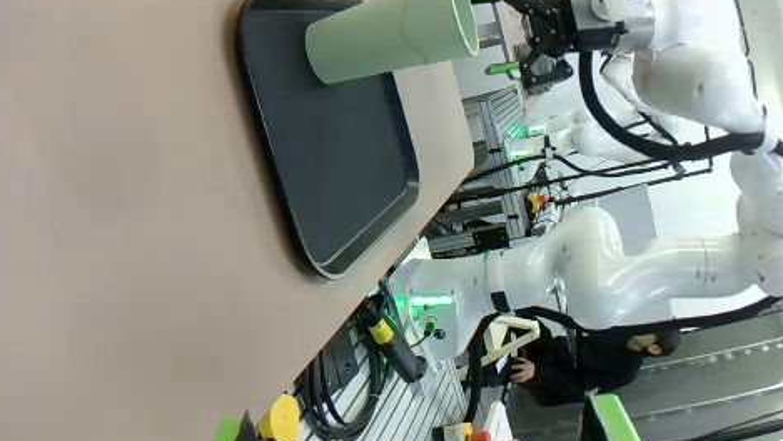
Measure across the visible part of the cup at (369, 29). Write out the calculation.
Actual size ~ 16.1 cm
Edges: (306, 42), (471, 10)
Apparent size = sqrt((471 - 306)**2 + (42 - 10)**2) = 168 px
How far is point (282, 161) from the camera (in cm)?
49.7
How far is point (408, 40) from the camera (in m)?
0.528
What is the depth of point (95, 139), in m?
0.301
